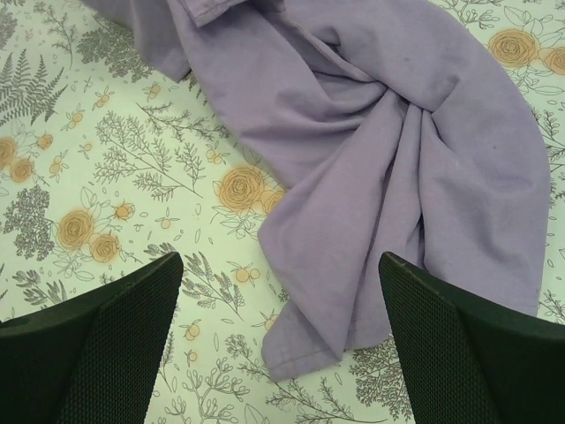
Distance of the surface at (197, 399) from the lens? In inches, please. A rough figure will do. 11 inches
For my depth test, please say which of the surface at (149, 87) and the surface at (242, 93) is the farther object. The surface at (149, 87)
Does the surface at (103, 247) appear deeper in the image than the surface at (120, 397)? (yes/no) Yes
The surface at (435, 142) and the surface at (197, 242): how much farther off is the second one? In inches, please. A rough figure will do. 2 inches
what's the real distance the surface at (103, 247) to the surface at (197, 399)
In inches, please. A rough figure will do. 6 inches
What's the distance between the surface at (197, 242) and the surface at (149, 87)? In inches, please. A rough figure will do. 7 inches
